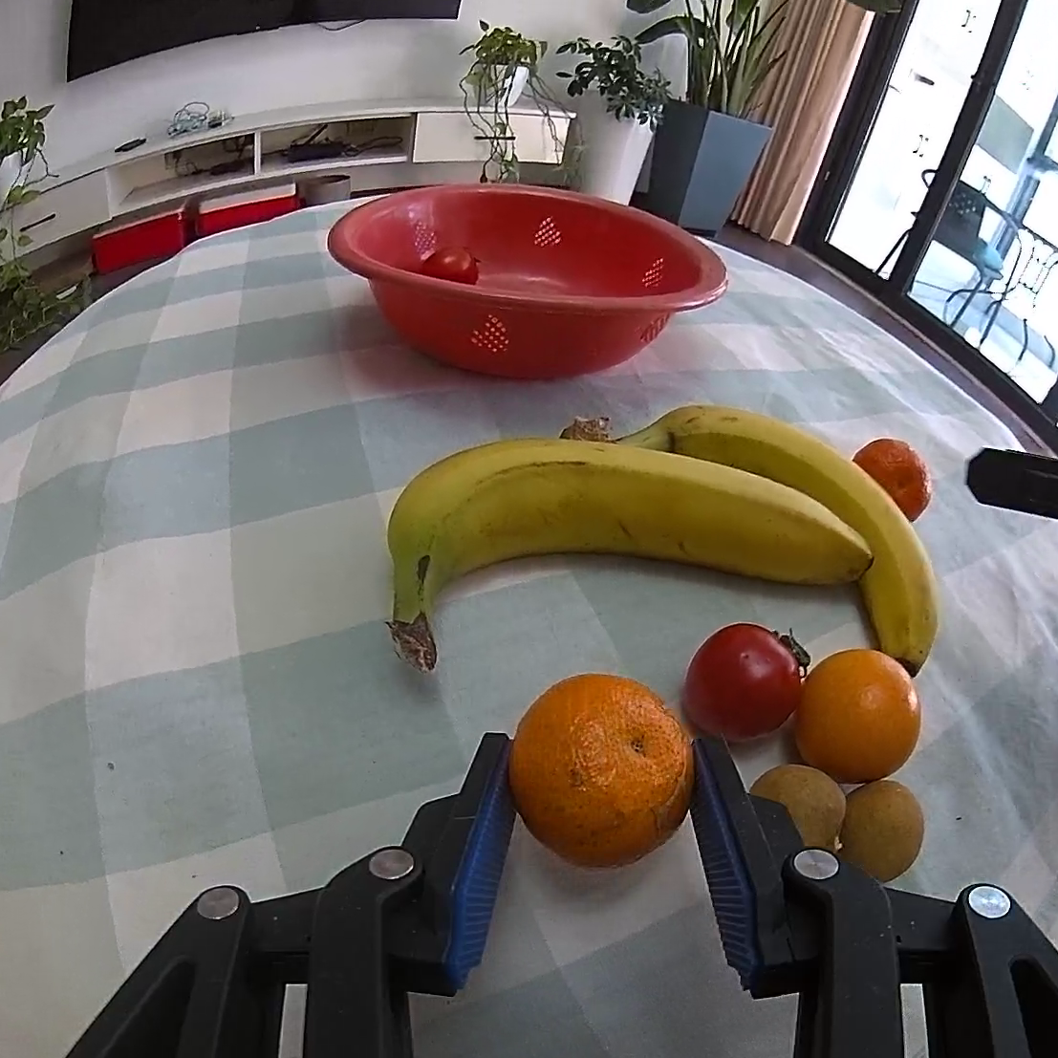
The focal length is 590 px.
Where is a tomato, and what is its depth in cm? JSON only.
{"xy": [744, 673], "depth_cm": 15.2}
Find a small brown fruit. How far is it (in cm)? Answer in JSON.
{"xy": [802, 789], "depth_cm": 13.5}
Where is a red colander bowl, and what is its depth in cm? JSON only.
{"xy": [584, 280], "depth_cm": 32.2}
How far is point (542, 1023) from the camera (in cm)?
10.8
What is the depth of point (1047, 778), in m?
0.175
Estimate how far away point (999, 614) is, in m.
0.227
